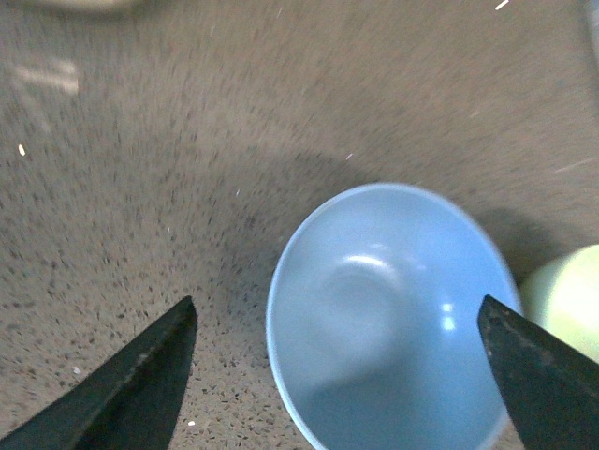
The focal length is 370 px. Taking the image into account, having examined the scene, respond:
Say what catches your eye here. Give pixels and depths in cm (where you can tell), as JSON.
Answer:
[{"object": "green bowl", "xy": [571, 300]}, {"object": "blue bowl", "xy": [388, 320], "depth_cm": 25.2}]

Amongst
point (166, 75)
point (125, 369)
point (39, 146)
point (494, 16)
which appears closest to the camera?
point (125, 369)

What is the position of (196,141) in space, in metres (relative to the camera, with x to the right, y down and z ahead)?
(-0.074, -0.064, 0.266)

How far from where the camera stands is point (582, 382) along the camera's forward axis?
0.226ft

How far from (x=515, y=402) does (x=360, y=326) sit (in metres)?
0.160

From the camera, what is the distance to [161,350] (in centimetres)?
7.9

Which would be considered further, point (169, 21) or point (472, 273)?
point (169, 21)

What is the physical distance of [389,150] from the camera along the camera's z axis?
30.4cm

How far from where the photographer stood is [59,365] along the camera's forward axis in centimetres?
19.5

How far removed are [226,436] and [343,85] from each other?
0.891ft

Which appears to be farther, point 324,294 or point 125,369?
point 324,294

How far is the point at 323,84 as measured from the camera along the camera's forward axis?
0.310 meters

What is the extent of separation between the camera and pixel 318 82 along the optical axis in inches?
12.18

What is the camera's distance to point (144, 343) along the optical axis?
0.079m

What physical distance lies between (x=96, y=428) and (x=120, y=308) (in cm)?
17.2

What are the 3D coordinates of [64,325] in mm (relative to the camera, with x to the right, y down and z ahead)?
(-129, 52, 203)

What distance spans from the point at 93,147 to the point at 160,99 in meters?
0.057

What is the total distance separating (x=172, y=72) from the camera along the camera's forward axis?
10.53 inches
